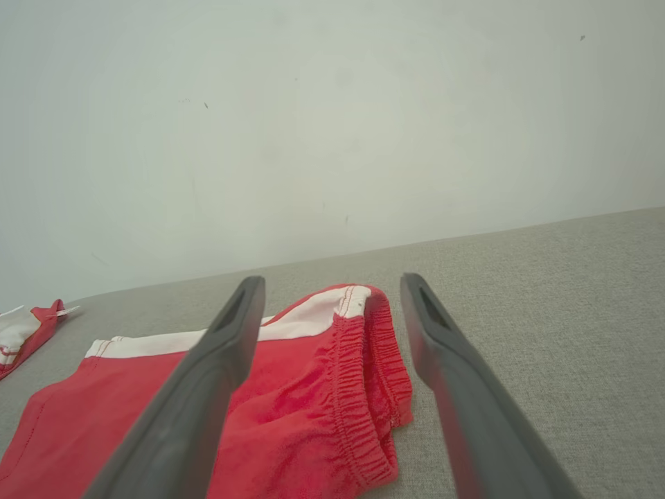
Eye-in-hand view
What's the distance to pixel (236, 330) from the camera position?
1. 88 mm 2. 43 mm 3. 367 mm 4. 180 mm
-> 1.
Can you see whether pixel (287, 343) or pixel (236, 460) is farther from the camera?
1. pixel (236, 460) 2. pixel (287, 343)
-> 2.
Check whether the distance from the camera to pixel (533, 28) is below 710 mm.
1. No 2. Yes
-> 2.
